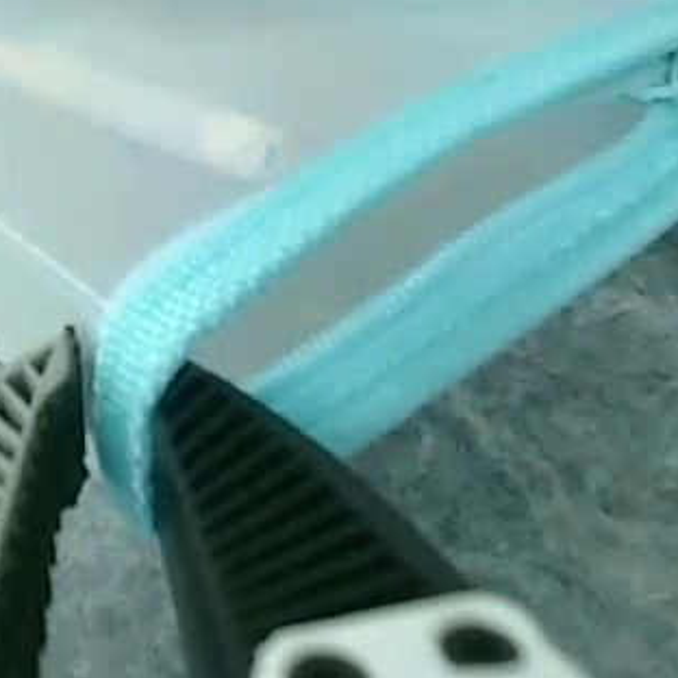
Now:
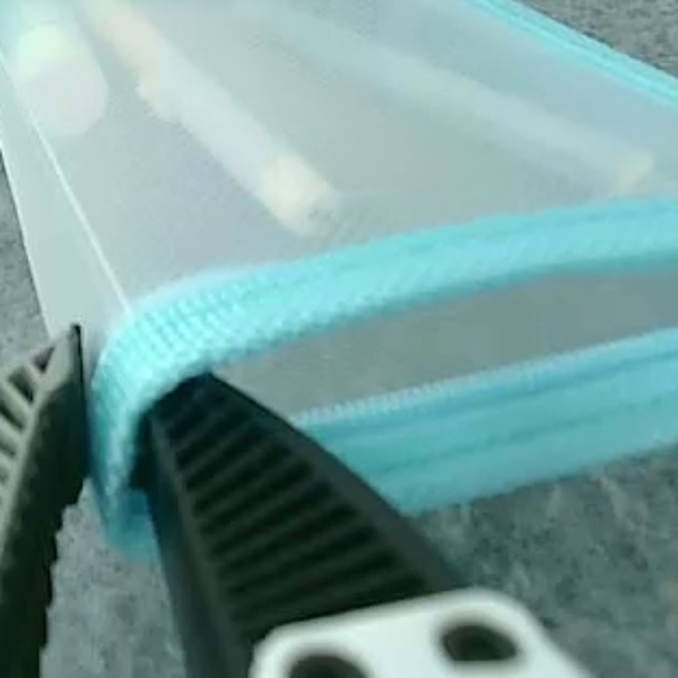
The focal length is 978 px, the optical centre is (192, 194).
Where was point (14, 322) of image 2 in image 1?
out of view
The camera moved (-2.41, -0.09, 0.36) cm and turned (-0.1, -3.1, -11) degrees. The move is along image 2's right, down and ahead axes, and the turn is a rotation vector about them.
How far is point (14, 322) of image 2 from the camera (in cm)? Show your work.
Same point in image 1: out of view, so can't triangulate
Estimated depth ≈ 22.4 cm
